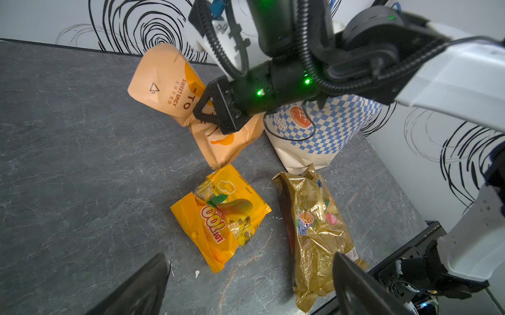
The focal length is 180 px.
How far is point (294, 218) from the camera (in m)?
0.345
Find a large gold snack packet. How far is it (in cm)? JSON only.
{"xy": [318, 232], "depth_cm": 36.2}
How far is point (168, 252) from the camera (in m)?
0.309
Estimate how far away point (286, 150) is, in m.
0.452
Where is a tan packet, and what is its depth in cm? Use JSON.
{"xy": [167, 85], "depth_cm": 25.7}
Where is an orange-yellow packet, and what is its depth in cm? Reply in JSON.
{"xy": [221, 226], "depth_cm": 28.7}
